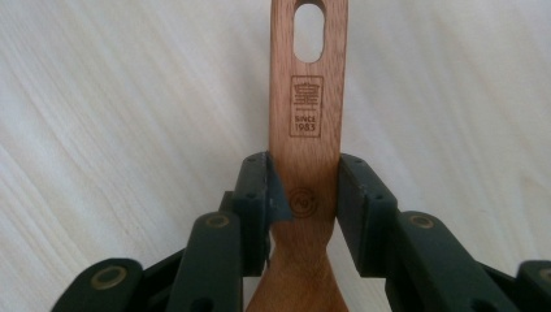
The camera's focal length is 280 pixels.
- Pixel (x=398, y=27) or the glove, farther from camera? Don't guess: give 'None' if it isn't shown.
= None
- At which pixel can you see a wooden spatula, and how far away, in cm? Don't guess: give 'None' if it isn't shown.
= (x=308, y=122), 9.0 cm
